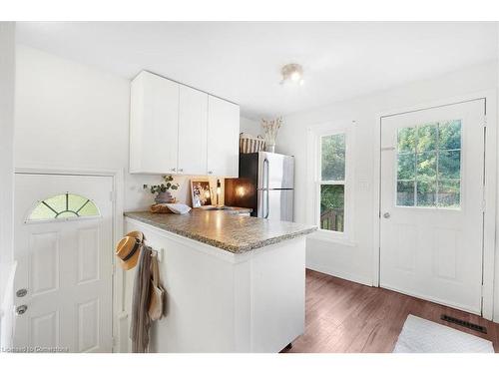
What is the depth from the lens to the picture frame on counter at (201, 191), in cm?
293.1
